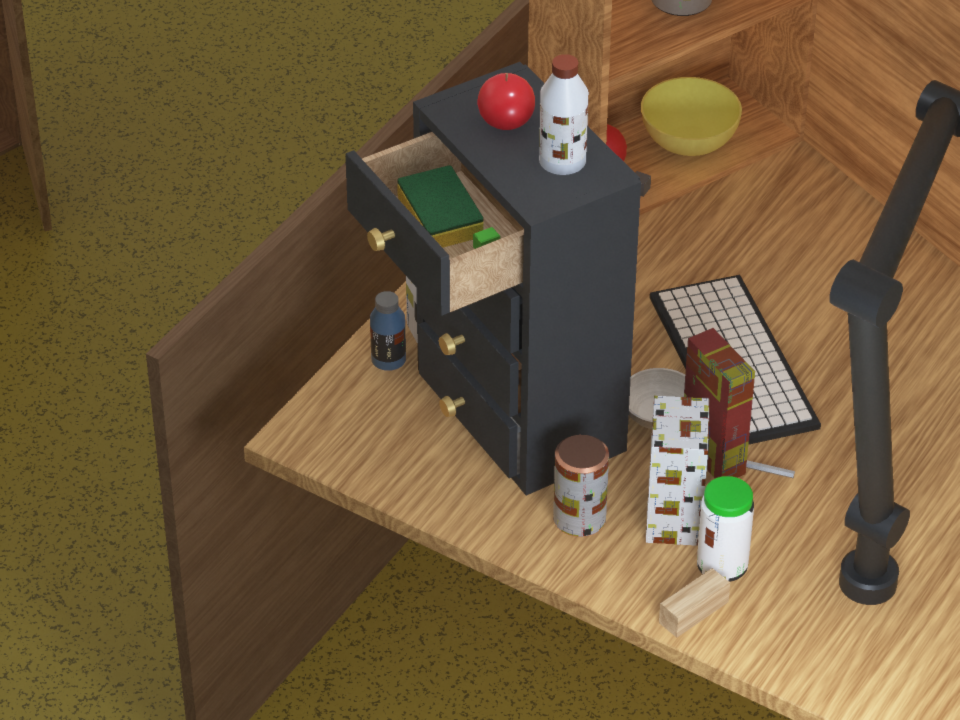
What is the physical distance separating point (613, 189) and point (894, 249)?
0.375 m

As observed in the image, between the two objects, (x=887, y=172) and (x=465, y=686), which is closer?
(x=887, y=172)

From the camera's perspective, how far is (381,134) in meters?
3.965

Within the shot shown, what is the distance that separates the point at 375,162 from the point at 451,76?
2.133 ft

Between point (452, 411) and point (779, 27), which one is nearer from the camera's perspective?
point (452, 411)

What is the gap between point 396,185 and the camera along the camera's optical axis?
3481mm

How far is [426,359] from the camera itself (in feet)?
12.124

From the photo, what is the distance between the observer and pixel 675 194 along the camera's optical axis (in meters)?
4.014

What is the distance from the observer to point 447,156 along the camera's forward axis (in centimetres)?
349.8

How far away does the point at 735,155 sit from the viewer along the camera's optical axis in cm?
407.2

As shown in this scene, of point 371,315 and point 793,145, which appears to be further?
point 793,145

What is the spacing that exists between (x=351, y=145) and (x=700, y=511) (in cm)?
194.3

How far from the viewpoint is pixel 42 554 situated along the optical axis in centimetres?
453.6

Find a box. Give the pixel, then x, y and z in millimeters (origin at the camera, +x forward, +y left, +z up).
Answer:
(677, 469), at (3449, -239, -133)

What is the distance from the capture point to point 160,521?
458.8cm

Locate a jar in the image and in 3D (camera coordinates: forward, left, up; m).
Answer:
(725, 527), at (3.420, -0.295, -0.201)

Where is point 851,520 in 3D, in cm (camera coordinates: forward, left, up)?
(340.0, -44.3, -19.2)

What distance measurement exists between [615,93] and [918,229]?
1.560 feet

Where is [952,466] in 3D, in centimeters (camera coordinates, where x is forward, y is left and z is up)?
(364.0, -60.4, -13.6)
